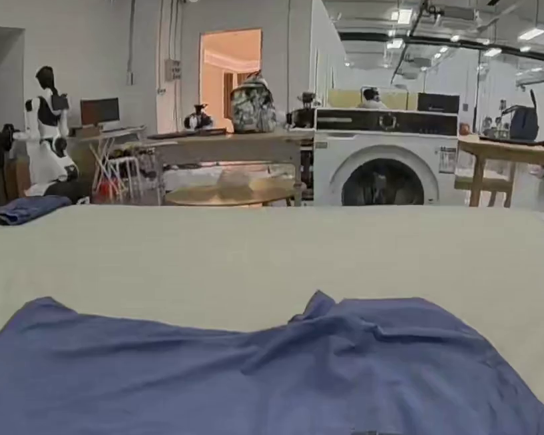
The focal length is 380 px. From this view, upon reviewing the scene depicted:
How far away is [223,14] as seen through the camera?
624.9 centimetres

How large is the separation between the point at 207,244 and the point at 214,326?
0.326 metres

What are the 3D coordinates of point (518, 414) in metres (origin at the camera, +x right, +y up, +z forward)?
(0.215, -0.178, 0.256)

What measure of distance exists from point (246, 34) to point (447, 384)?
6976 millimetres

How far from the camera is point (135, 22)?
5.859 meters

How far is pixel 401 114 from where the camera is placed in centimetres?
141.8

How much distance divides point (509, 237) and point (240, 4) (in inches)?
263.94

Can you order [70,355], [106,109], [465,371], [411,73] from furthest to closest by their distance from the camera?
[411,73] → [106,109] → [70,355] → [465,371]

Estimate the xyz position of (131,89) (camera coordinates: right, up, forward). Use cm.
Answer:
(-246.4, 217.1, 612.7)

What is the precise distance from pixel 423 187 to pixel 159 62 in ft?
18.987

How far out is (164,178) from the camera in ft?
7.378

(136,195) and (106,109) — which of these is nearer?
(136,195)

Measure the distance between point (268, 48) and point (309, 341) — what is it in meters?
6.577

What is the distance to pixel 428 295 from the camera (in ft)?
1.642

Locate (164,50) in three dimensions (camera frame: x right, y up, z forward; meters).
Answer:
(-1.951, 2.843, 6.118)

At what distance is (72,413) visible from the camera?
1.075 ft

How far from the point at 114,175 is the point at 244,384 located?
4.746 m

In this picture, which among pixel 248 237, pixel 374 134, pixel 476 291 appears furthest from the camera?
pixel 374 134

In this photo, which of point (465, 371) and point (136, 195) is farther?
point (136, 195)

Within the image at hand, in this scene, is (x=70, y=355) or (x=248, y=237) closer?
(x=70, y=355)

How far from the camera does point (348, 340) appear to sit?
36.6cm

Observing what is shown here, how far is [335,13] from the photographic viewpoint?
26.370 ft

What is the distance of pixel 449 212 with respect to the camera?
0.934 metres
